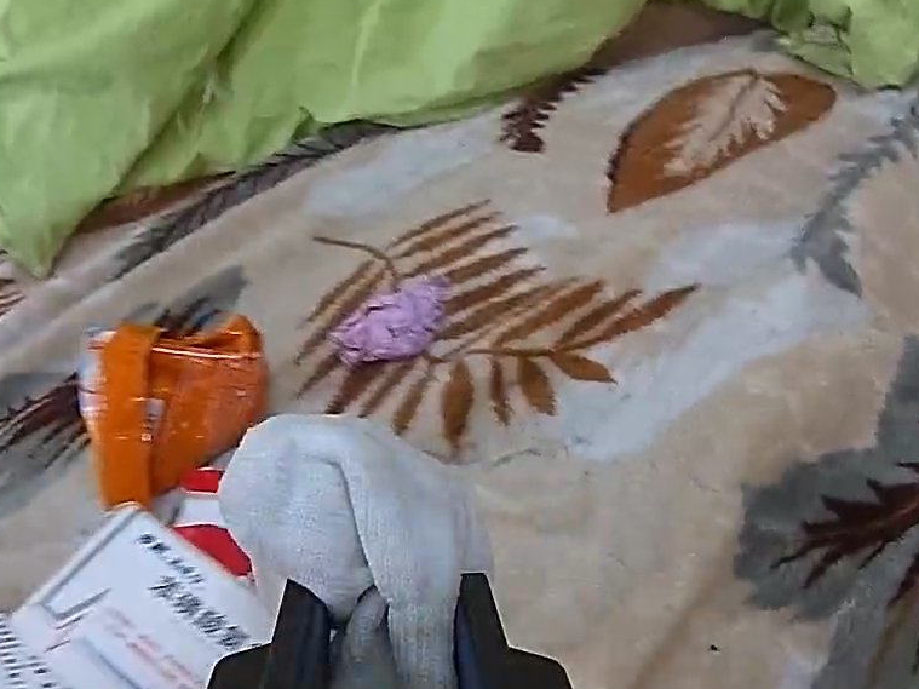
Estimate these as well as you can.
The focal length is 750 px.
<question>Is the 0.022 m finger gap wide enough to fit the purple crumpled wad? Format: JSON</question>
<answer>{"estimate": false}</answer>
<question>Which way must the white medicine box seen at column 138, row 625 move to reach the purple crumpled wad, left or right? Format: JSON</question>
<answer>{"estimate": "right"}</answer>
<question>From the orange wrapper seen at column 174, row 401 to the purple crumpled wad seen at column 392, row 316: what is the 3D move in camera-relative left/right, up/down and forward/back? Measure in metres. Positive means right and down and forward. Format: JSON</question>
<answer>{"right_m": 0.074, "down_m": -0.032, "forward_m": 0.040}</answer>
